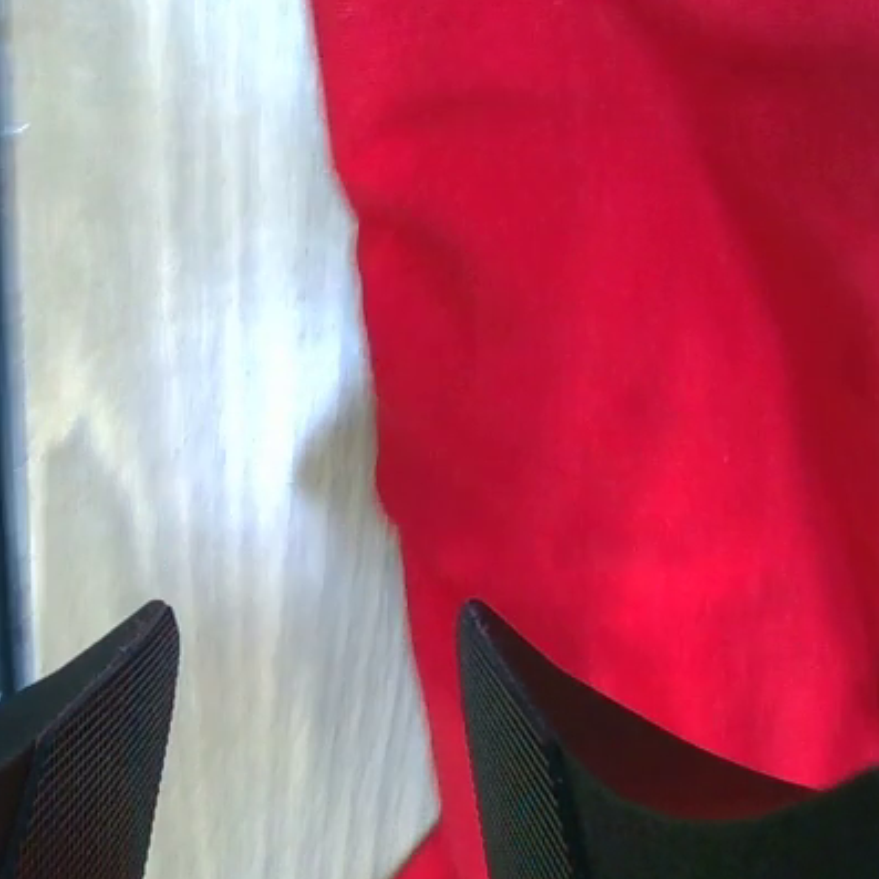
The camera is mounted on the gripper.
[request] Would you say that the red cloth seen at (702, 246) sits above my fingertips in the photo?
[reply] Yes.
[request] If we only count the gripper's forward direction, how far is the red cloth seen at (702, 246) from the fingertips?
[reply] Looks like 5.1 centimetres.
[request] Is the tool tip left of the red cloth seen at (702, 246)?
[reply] Yes.
